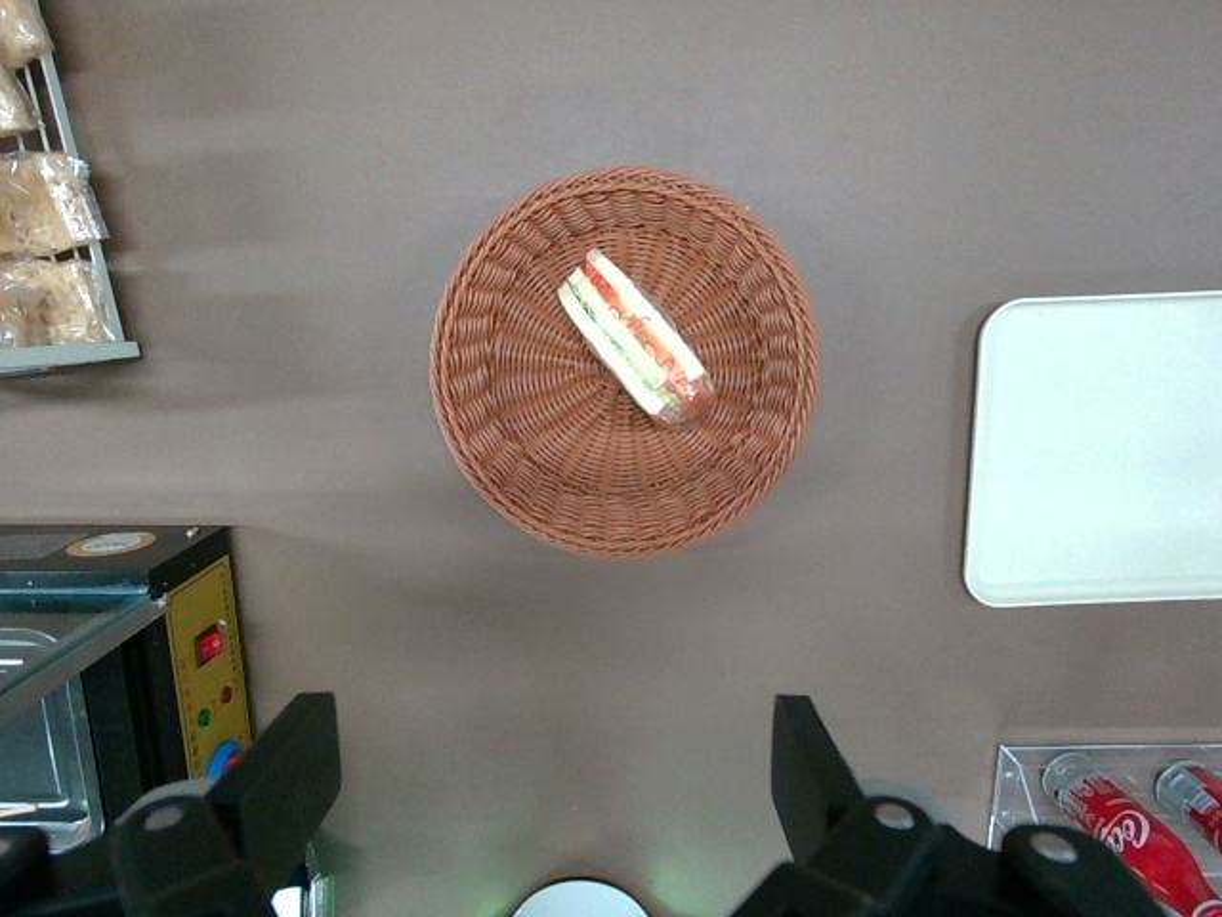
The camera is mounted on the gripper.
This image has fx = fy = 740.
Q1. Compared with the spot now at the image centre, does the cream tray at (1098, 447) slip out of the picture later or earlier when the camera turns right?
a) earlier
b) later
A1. b) later

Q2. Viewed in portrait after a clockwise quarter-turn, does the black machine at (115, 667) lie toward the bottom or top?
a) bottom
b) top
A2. b) top

